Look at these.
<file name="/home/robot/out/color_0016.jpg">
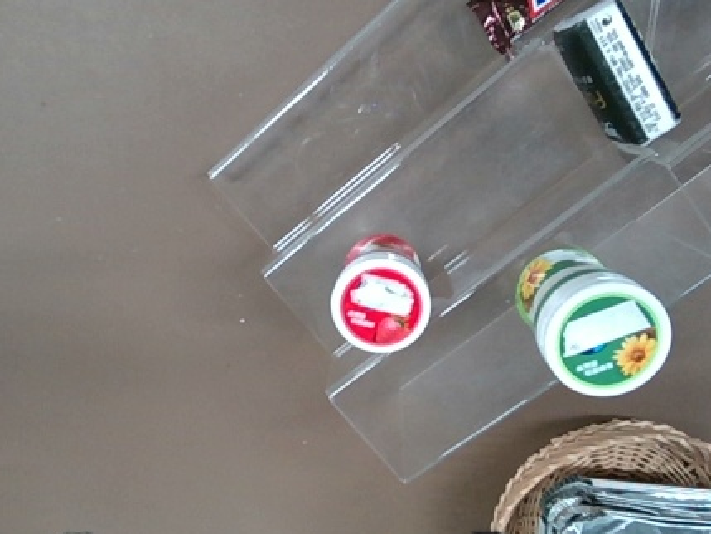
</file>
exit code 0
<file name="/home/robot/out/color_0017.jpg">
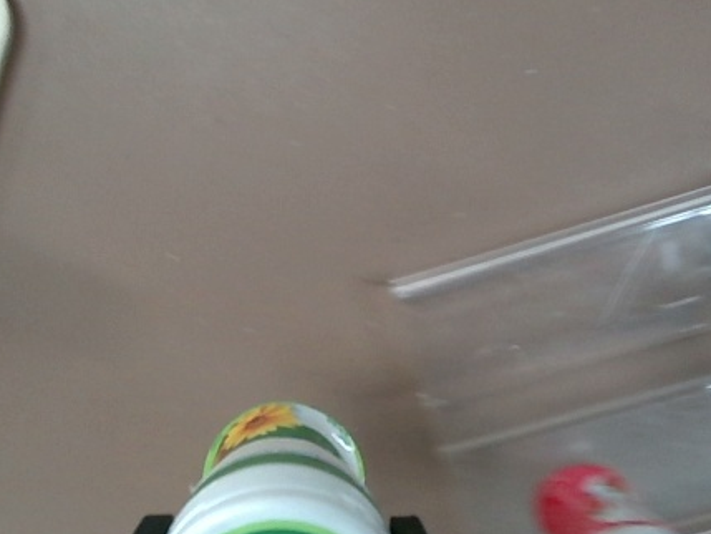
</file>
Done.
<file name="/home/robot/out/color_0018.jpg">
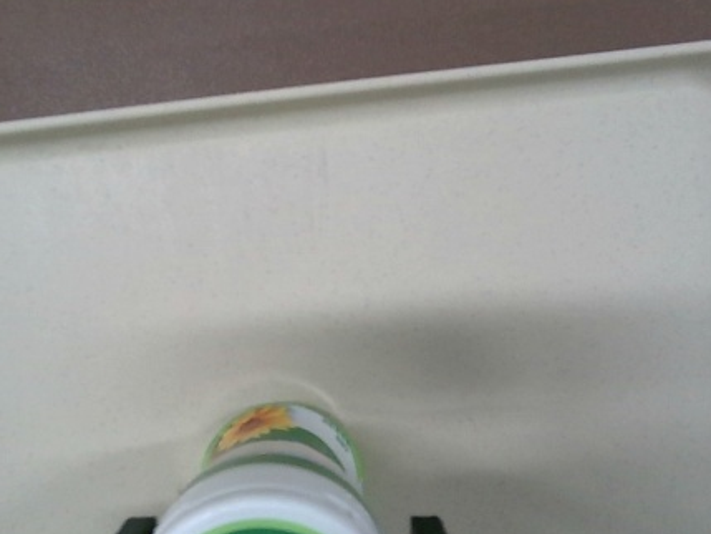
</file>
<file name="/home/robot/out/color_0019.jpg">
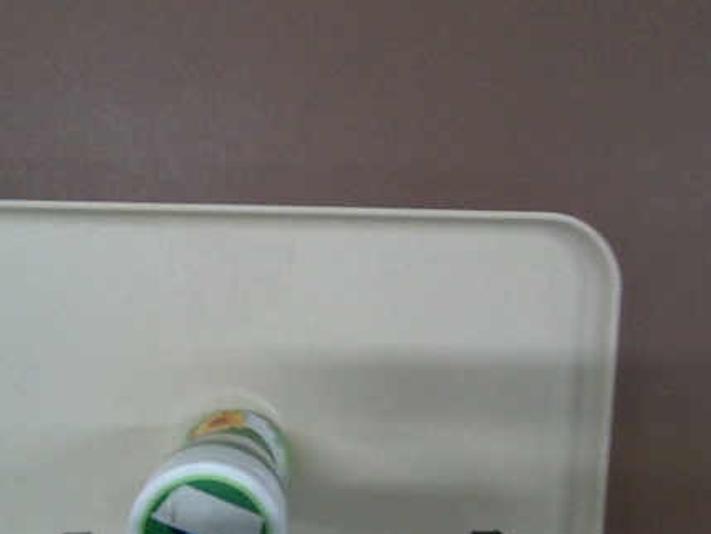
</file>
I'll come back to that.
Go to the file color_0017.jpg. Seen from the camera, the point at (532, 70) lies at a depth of 0.400m.
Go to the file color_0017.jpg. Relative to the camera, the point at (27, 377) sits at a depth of 0.424m.
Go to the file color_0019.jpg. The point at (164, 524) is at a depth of 0.209m.
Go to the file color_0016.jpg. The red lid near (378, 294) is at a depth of 0.351m.
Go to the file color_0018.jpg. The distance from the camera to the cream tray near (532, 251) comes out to 0.206m.
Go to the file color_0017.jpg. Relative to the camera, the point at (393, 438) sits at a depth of 0.432m.
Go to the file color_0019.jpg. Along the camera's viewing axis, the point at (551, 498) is 0.303m out.
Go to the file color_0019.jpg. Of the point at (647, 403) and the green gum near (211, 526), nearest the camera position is the green gum near (211, 526).
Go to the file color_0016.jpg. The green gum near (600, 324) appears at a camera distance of 0.283m.
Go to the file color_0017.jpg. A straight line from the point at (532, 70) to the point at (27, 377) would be 0.386m long.
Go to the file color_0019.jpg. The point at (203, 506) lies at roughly 0.209m from the camera.
